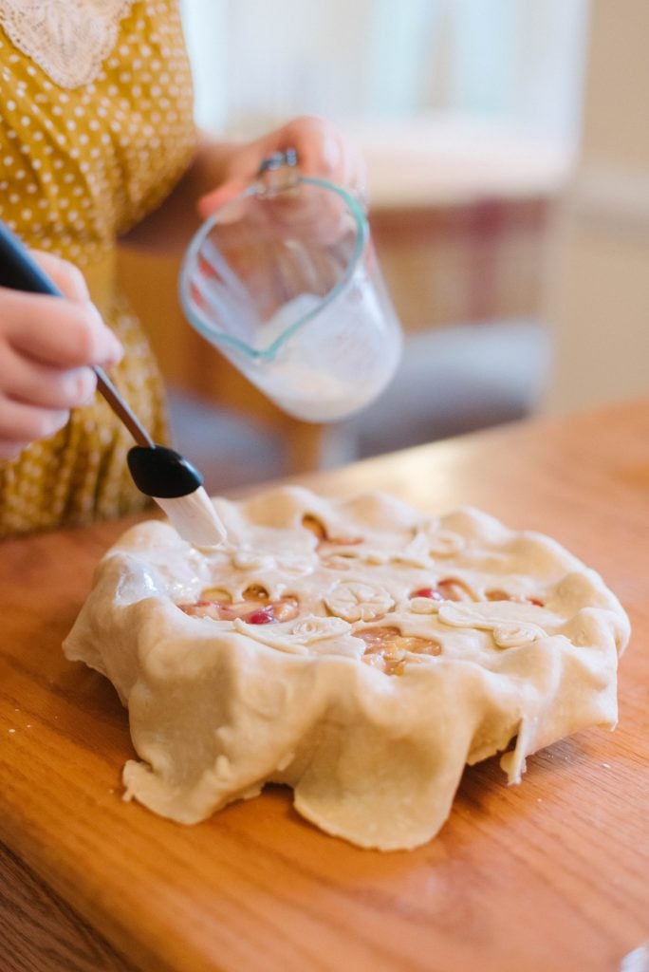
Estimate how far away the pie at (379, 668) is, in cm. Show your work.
Edges: (63, 643), (618, 714)
True size ≈ 26.0 cm
Size in pixels = √((618 - 63)² + (714 - 643)²) = 560 px
Focal length ≈ 1080 px
Distance = focal length × true size / size in pixels = 1080 × 26.0 / 560 = 50.1 cm
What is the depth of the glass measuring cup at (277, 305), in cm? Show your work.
Edges: (206, 220), (385, 388)
True size ≈ 17.8 cm
Size in pixels = √((385 - 206)² + (388 - 220)²) = 245 px
Distance = focal length × true size / size in pixels = 1080 × 17.8 / 245 = 78.5 cm
